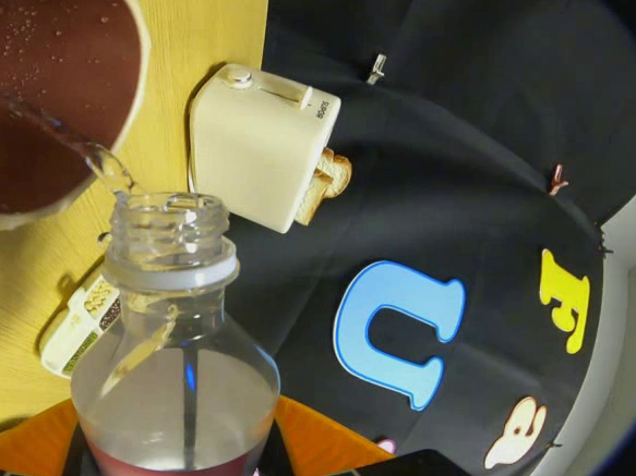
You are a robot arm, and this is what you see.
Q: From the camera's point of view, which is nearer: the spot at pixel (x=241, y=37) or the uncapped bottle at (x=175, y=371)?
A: the uncapped bottle at (x=175, y=371)
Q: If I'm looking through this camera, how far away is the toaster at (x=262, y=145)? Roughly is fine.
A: approximately 37 cm
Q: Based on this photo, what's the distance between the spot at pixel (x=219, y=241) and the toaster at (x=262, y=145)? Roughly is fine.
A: approximately 31 cm
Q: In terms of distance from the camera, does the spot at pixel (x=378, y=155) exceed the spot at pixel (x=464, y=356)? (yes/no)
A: yes
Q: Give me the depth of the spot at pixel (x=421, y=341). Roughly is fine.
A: approximately 74 cm
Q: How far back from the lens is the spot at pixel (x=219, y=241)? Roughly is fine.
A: approximately 9 cm
